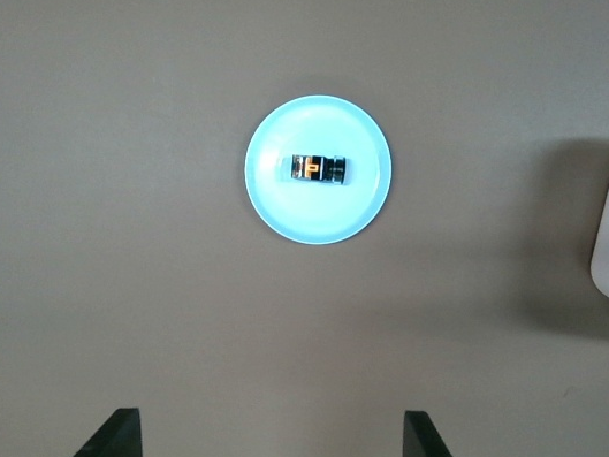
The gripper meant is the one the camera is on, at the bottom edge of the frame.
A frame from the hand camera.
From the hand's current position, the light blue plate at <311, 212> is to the right.
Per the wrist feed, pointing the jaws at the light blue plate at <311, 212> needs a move up.
